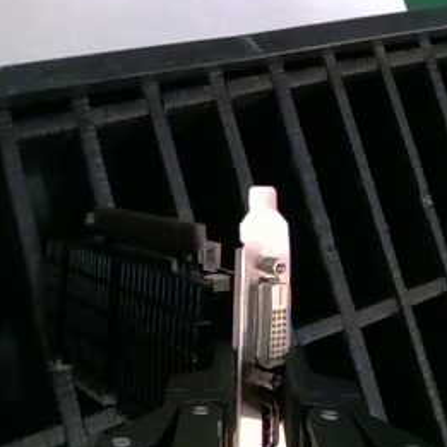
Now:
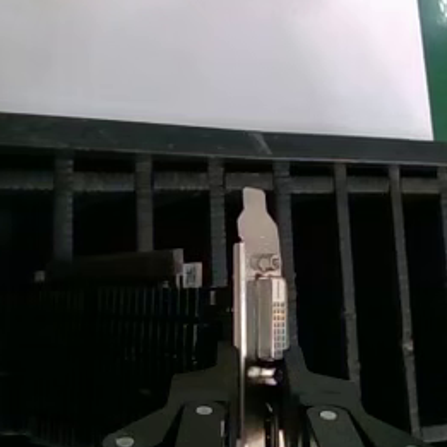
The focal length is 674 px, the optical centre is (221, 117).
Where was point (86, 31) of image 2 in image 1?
out of view
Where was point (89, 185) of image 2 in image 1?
[108, 117]
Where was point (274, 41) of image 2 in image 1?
out of view
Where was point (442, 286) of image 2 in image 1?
[446, 142]
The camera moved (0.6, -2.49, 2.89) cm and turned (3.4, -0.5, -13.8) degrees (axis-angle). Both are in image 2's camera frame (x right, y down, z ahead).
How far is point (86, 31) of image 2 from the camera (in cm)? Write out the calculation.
In image 1: out of view, so can't triangulate
Depth by eye ≈ 45.7 cm
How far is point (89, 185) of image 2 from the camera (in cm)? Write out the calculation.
In image 1: (108, 117)
Lens distortion: small
Without the rotation = (108, 117) rotated by (-3.4, 0.5, 13.8) degrees = (112, 130)
Disparity in y = 130 - 185 = -55 px
Pixels from centre = 130 - 117 = 13 px
Depth = (focal length · move down - pixels from centre · move ahead) / disparity = (674 · (-2.49) - 13 · 2.89) / (-55) = (-1678.26 - 37.57) / (-55) = -1715.83 / (-55) = 31.2 cm
